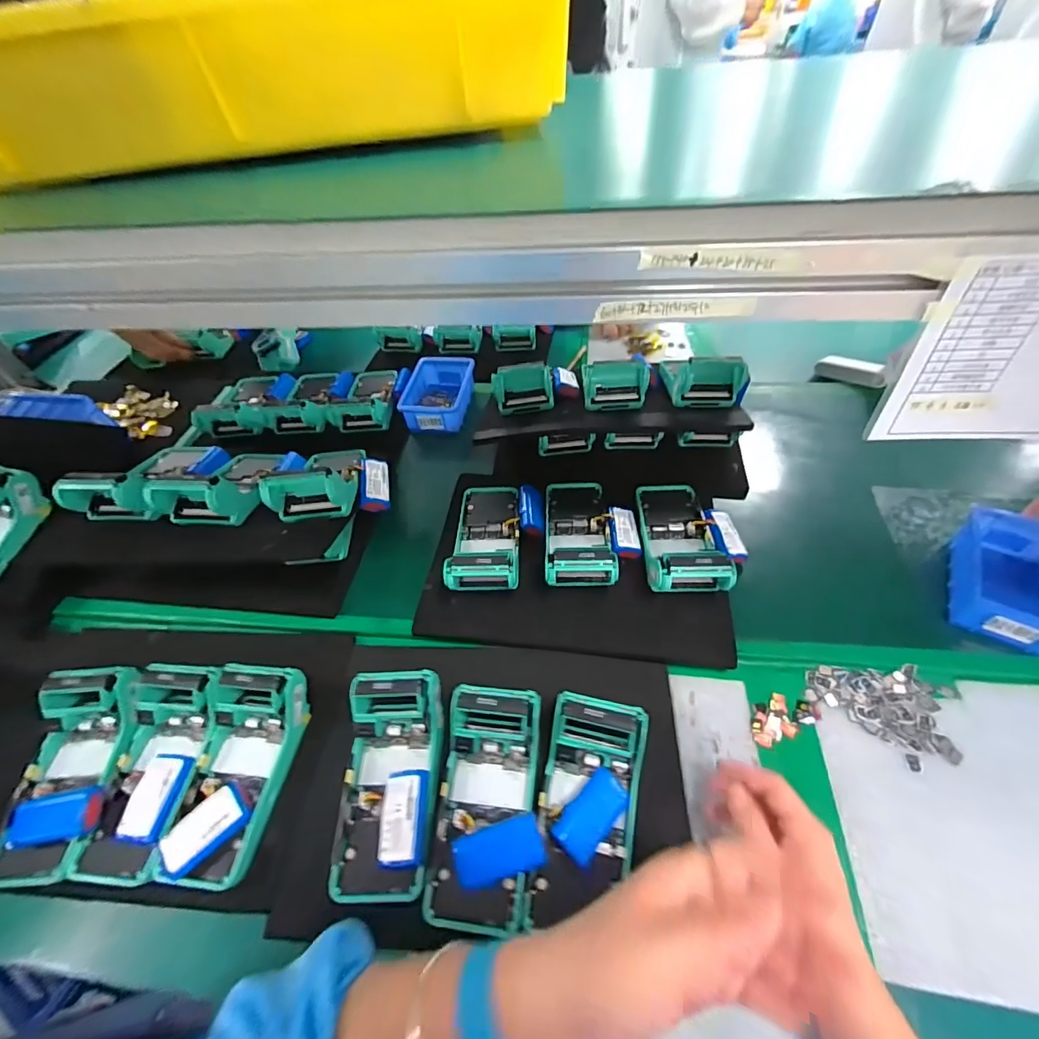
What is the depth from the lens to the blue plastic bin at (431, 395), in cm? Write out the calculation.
Edges: (398, 399), (471, 399)
Physical size across the view: about 12.2 cm
Size in pixels = 471 - 398 = 73 px
Focal length: about 470 px
Distance from the camera = focal length * physical size / size in pixels = 470 * 12.2 / 73 = 78.5 cm
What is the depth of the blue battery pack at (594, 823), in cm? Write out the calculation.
Edges: (617, 777), (564, 852)
Physical size across the view: about 7.5 cm
Size in pixels = sqrt((617 - 564)^2 + (852 - 777)^2) = 92 px
Distance from the camera = focal length * physical size / size in pixels = 470 * 7.5 / 92 = 38.3 cm
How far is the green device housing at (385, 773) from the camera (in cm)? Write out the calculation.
Edges: (401, 671), (375, 904)
Physical size across the view: about 20.1 cm
Size in pixels = sqrt((401 - 375)^2 + (904 - 671)^2) = 234 px
Distance from the camera = focal length * physical size / size in pixels = 470 * 20.1 / 234 = 40.4 cm
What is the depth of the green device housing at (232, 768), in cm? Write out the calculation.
Edges: (271, 667), (198, 890)
Physical size across the view: about 20.9 cm
Size in pixels = sqrt((271 - 198)^2 + (890 - 667)^2) = 235 px
Distance from the camera = focal length * physical size / size in pixels = 470 * 20.9 / 235 = 41.8 cm
